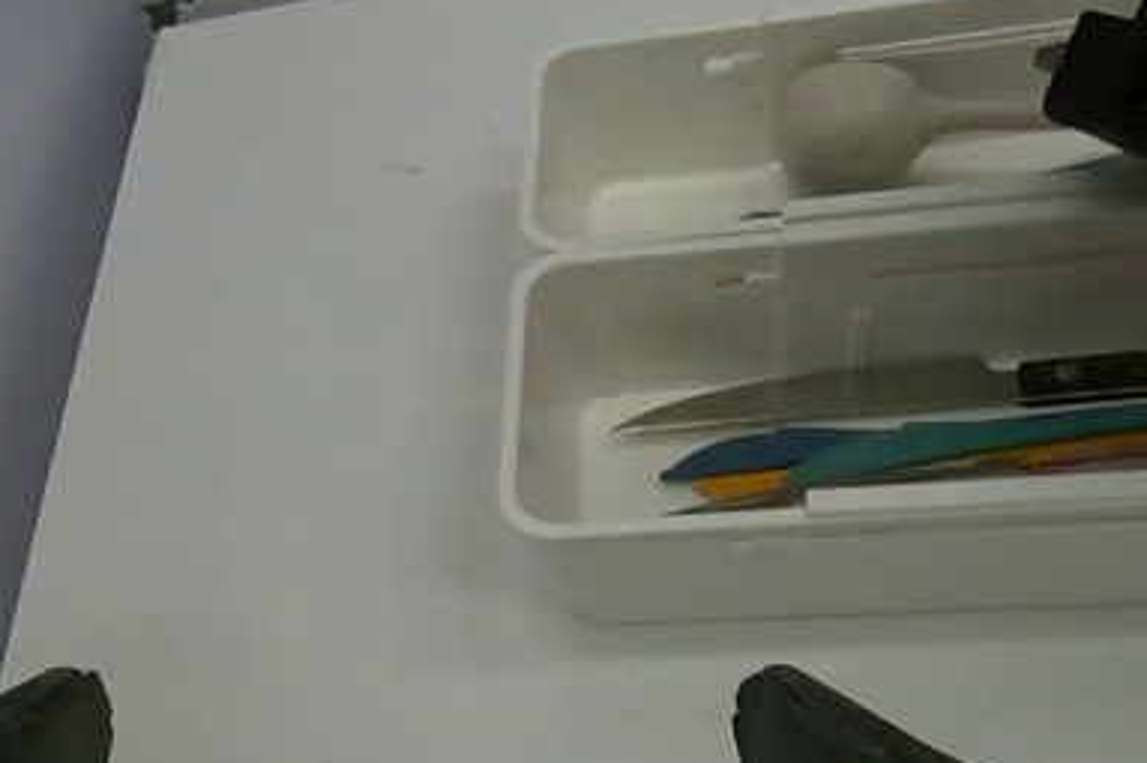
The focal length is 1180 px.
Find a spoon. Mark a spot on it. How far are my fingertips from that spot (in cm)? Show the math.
Where the fingertips would meet: pixel (415, 686), depth ≈ 14.9 cm
Spoon: pixel (855, 124), depth ≈ 39.0 cm
Ahead = object depth - fingertip depth = 39.0 - 14.9 = 24.1 cm
Right of the fingertips ≈ 13.7 cm
Down from the fingertips ≈ -16.2 cm
Distance = sqrt(ahead^2 + right^2 + down^2) = sqrt(24.1^2 + 13.7^2 + (-16.2)^2) = 32.1 cm
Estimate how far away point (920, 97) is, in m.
0.390
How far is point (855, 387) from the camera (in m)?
0.365
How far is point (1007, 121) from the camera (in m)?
0.395
